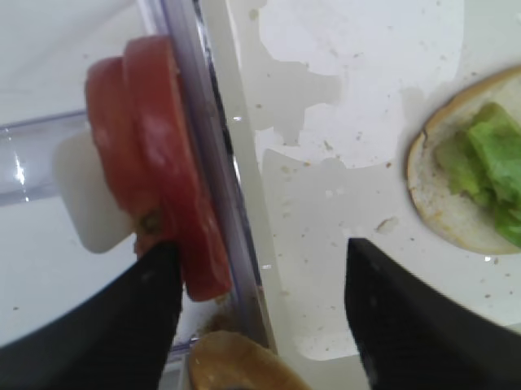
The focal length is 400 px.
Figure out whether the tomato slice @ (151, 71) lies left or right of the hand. The tomato slice @ (151, 71)? left.
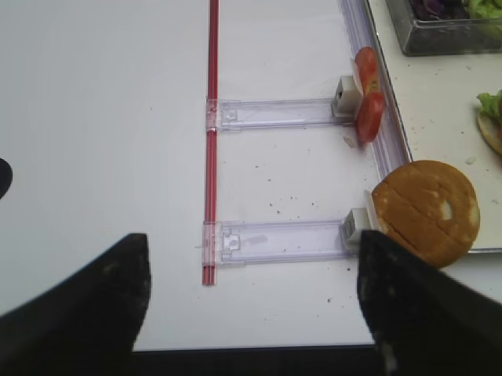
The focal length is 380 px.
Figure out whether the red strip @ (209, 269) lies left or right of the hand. The red strip @ (209, 269)? left.
